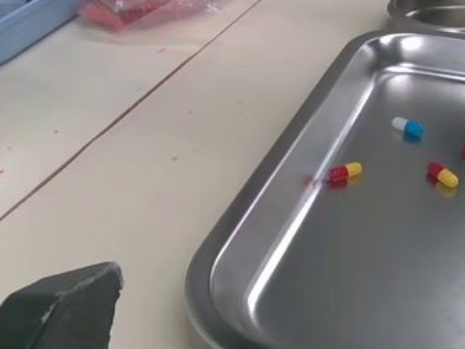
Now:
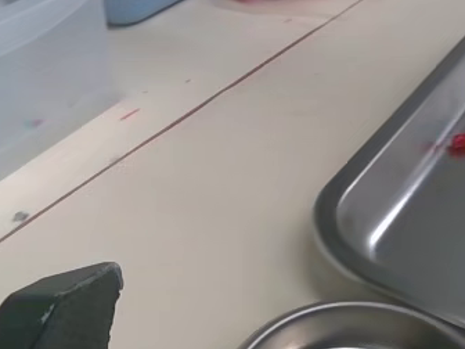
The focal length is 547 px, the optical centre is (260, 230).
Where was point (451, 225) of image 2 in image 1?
[332, 270]
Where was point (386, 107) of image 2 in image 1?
[263, 143]
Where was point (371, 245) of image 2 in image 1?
[250, 307]
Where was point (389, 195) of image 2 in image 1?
[268, 245]
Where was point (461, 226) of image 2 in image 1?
[341, 270]
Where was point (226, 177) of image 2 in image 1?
[100, 243]
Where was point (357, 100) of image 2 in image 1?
[234, 137]
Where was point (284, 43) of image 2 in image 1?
[158, 77]
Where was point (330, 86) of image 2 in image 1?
[205, 124]
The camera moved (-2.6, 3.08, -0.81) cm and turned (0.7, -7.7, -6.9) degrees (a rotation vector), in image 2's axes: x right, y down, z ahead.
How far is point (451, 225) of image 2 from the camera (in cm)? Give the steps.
Match in image 1: (332, 270)
Lens distortion: small
With the camera's turn undone = (332, 270) rotated by (-0.7, 7.7, 6.9) degrees = (403, 291)
Shift in y = 291 − 225 = 66 px
Pixels from centre = 291 − 230 = 61 px
Depth = (focal length × move down − pixels from centre × move ahead) ÷ shift = (547 × 3.08 − 61 × (-0.81)) ÷ 66 = (1684.76 − (-49.41)) ÷ 66 = 1734.17 ÷ 66 = 26.3 cm
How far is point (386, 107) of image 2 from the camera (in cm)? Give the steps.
Match in image 1: (263, 143)
Lens distortion: small
With the camera's turn undone = (263, 143) rotated by (-0.7, 7.7, 6.9) degrees = (347, 154)
Shift in y = 154 − 107 = 47 px
Pixels from centre = 154 − 230 = -76 px
Depth = (focal length × move down − pixels from centre × move ahead) ÷ shift = (547 × 3.08 − (-76) × (-0.81)) ÷ 47 = (1684.76 − 61.56) ÷ 47 = 1623.2 ÷ 47 = 34.5 cm
